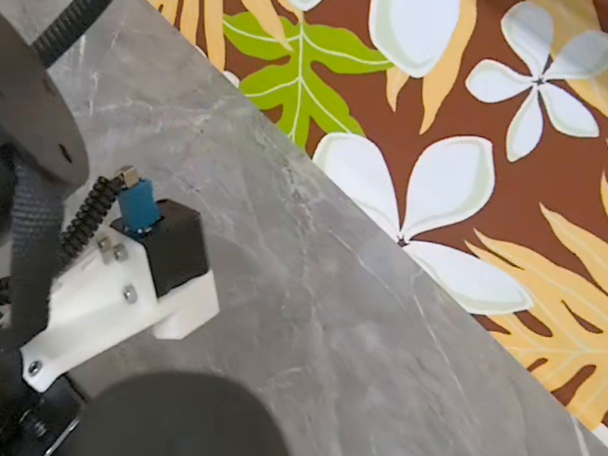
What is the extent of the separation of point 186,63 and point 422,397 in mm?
385

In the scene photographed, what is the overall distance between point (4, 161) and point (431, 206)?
482mm

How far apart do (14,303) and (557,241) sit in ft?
1.517

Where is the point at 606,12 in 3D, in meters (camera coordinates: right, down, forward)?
(0.182, -0.121, 0.482)

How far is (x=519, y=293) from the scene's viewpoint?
1.881ft

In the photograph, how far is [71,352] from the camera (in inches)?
8.72

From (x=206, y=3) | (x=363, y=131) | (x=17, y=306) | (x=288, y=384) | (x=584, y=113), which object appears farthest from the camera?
(x=206, y=3)

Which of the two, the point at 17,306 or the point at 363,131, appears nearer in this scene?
the point at 17,306

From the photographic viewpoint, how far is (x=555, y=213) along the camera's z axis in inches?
21.13

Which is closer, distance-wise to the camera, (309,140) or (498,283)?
(498,283)

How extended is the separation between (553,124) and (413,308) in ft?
0.514

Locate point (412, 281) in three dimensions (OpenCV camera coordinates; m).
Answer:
(0.087, 0.046, 0.575)

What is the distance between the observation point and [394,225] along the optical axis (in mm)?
623

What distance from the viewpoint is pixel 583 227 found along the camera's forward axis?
0.529 m

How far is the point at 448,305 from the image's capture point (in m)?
0.573

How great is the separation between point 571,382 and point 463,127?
0.212 metres

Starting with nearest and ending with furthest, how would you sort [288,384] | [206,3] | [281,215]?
1. [288,384]
2. [281,215]
3. [206,3]

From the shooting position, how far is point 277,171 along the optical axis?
1.984 feet

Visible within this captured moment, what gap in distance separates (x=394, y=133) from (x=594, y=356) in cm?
23.1

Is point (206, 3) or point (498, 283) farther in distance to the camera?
point (206, 3)

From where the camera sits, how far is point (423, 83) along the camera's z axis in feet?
1.866

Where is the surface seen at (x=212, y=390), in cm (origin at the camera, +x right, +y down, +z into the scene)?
(-0.9, 1.5, 6.0)

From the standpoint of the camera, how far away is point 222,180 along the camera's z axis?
0.568m
